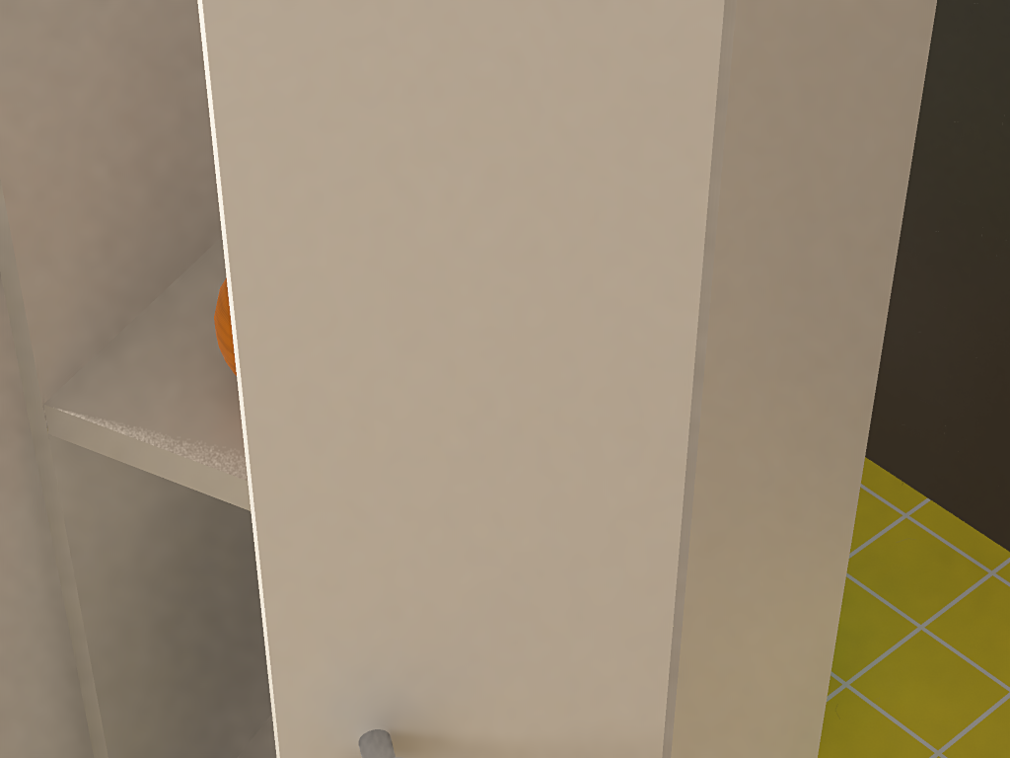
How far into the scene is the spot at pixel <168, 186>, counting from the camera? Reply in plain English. Looking through the camera, the spot at pixel <168, 186> is about 76.3 cm away.
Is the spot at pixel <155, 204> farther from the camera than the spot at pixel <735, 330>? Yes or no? yes
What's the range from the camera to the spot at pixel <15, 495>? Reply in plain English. In camera coordinates, the spot at pixel <15, 495> has a depth of 71.5 cm.
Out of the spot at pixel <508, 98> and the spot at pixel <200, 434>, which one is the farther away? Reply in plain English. For the spot at pixel <508, 98> versus the spot at pixel <200, 434>, the deeper object is the spot at pixel <200, 434>.
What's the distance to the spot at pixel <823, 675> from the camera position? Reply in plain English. The camera's distance to the spot at pixel <823, 675> comes out to 89.5 cm.
